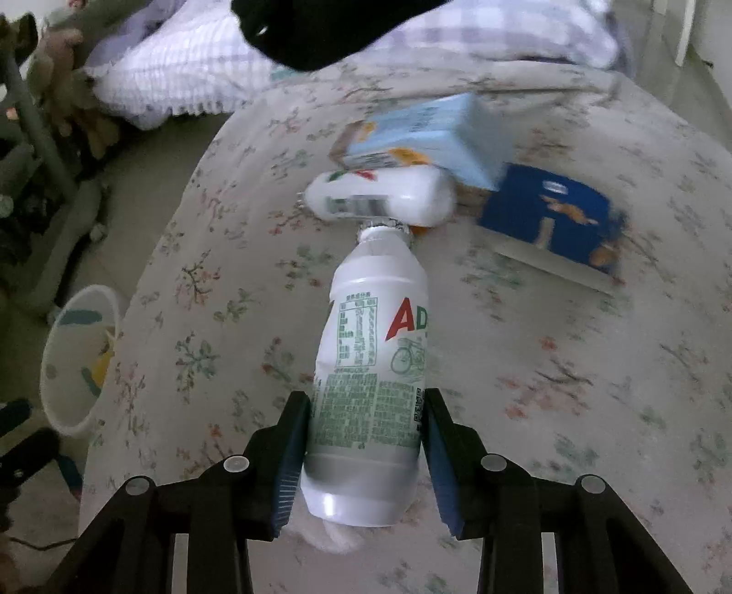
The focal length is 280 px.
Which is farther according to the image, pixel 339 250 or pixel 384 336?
pixel 339 250

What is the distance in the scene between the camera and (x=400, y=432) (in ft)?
0.311

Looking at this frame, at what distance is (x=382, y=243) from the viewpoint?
12.3 cm

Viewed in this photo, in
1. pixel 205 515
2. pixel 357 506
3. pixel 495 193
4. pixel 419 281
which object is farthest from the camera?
pixel 495 193

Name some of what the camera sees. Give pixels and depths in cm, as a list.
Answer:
- flat dark blue box (554, 219): 16.0 cm
- light blue carton (430, 132): 12.6 cm
- white plastic drink bottle (371, 366): 10.2 cm

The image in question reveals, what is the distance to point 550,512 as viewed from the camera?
0.052 m

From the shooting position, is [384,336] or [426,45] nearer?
[384,336]

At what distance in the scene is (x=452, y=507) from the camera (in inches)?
2.48

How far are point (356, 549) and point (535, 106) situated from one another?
38.7cm

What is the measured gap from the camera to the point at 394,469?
0.290ft

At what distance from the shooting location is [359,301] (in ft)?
0.366

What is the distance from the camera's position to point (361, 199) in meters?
0.166

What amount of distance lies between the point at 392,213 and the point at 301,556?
0.232 m

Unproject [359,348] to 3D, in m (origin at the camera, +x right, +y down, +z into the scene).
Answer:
(-0.002, 0.016, 0.105)

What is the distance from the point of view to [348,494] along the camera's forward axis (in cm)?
8.4

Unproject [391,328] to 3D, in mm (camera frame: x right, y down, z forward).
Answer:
(10, 10, 106)

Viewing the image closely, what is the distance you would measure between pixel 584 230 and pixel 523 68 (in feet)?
0.548
